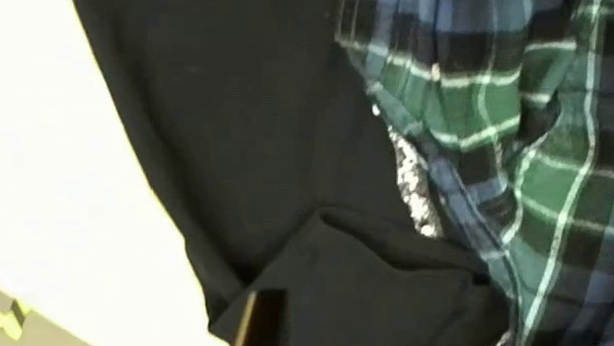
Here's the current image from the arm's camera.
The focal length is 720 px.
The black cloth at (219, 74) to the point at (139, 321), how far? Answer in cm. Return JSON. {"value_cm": 19.8}
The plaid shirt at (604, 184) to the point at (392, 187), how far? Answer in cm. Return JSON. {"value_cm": 11.0}
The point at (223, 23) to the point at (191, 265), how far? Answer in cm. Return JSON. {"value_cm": 15.0}
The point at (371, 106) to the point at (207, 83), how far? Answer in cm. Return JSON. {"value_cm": 9.1}
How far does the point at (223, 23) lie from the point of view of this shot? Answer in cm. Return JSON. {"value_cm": 38.7}
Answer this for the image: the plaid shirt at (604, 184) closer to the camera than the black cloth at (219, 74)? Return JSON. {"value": true}
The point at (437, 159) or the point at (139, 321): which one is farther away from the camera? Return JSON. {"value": "point at (139, 321)"}
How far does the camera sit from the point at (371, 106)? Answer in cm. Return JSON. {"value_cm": 38.1}
